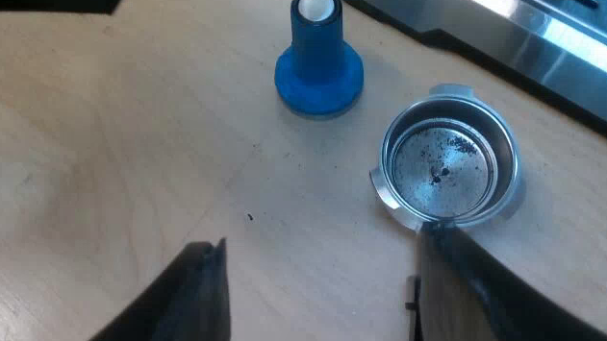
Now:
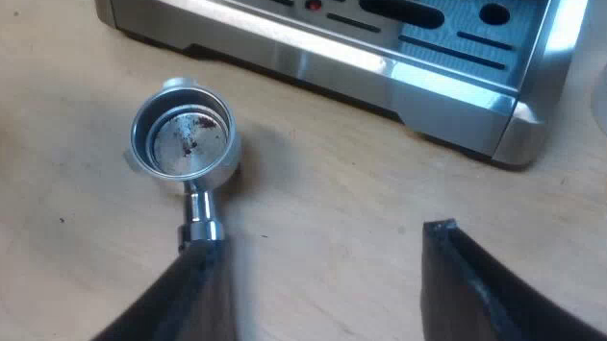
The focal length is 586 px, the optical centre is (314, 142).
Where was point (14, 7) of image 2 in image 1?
out of view
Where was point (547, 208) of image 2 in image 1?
out of view
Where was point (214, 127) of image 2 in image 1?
[474, 153]
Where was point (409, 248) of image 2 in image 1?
out of view
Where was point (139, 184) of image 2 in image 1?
[344, 192]
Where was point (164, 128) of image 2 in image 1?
[410, 141]
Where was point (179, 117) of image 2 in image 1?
[430, 131]
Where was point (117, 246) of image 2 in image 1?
[314, 266]
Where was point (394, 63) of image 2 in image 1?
out of view
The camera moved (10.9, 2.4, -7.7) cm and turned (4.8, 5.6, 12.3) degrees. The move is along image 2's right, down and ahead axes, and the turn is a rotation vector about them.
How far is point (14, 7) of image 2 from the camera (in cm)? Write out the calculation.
In image 1: out of view, so can't triangulate
Depth ≈ 47.1 cm
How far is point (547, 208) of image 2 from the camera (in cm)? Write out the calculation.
In image 1: out of view, so can't triangulate
Depth ≈ 36.8 cm
